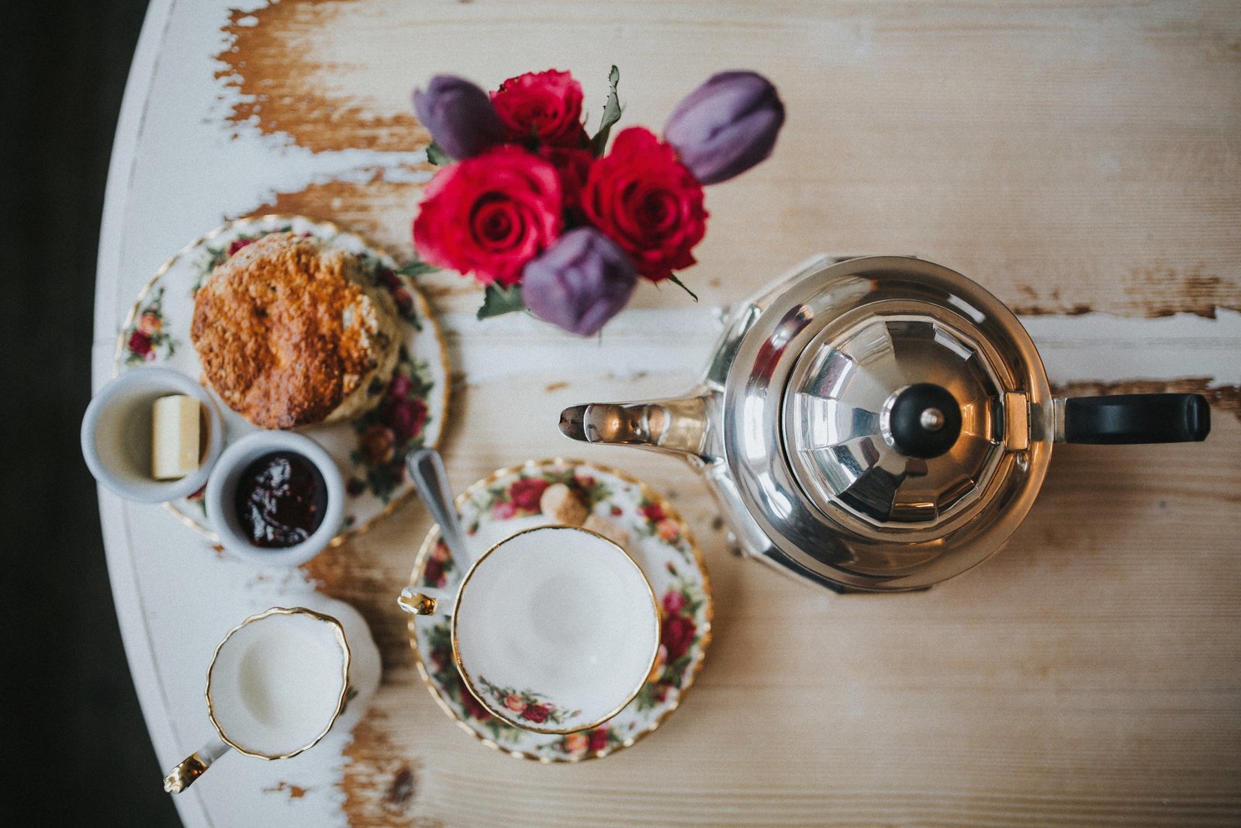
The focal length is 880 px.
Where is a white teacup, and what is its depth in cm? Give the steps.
Pixel: (551, 628)
Edge pixels: (400, 601), (658, 648)
Size in the image = √((658 - 400)² + (648 - 601)²) = 262 px
True size ≈ 12.2 cm
Depth = focal length × true size / size in the image = 880 × 12.2 / 262 = 41.0 cm
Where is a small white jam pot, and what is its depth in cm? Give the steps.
Pixel: (229, 493)
Edge pixels: (206, 490), (344, 507)
Size in the image = √((344 - 206)² + (507 - 490)²) = 139 px
True size ≈ 6.1 cm
Depth = focal length × true size / size in the image = 880 × 6.1 / 139 = 38.6 cm
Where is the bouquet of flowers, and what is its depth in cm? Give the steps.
Pixel: (577, 188)
Edge pixels: (413, 221), (771, 149)
Size in the image = √((771 - 413)² + (221 - 149)²) = 365 px
True size ≈ 11.9 cm
Depth = focal length × true size / size in the image = 880 × 11.9 / 365 = 28.7 cm
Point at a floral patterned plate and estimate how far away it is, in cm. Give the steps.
Pixel: (341, 440)
Edge pixels: (155, 275), (438, 442)
Size in the image = √((438 - 155)² + (442 - 275)²) = 329 px
True size ≈ 16.0 cm
Depth = focal length × true size / size in the image = 880 × 16.0 / 329 = 42.8 cm
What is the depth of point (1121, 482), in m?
0.441
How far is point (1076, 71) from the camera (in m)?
0.445
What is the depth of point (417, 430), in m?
0.433
